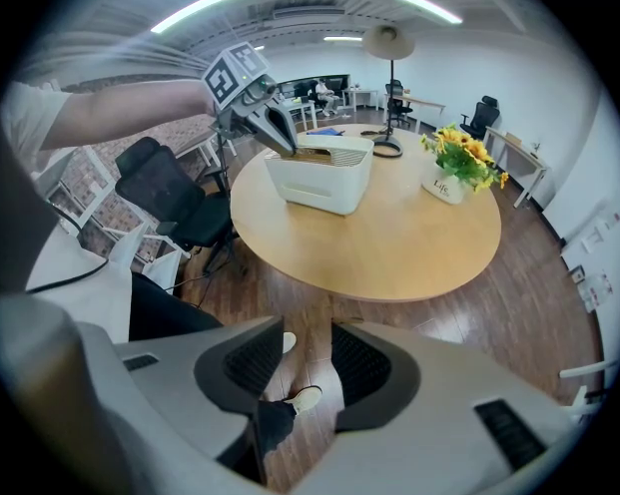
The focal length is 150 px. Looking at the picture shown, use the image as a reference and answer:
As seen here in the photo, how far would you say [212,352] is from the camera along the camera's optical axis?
0.054m

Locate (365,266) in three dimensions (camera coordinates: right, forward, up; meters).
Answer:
(0.097, 0.253, -0.034)

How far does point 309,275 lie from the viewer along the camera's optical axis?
260mm

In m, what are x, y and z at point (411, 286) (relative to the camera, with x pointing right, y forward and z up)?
(0.169, 0.219, -0.066)

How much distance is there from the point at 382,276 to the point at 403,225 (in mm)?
132

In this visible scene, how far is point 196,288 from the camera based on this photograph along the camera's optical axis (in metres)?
1.063

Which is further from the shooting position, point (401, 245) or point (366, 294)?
point (401, 245)

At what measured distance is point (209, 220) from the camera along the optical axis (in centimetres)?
82.6

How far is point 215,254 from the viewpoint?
3.816 ft

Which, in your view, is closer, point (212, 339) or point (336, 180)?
point (212, 339)

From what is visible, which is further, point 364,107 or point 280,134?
point 364,107

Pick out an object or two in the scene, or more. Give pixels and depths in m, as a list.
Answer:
- box [320,183]: 0.270 m

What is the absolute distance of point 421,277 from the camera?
0.732 ft

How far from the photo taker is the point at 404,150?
0.467m

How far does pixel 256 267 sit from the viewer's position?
3.687ft

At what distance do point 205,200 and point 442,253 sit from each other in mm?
1351

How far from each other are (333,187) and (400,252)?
0.572 feet

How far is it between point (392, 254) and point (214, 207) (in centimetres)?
106.7
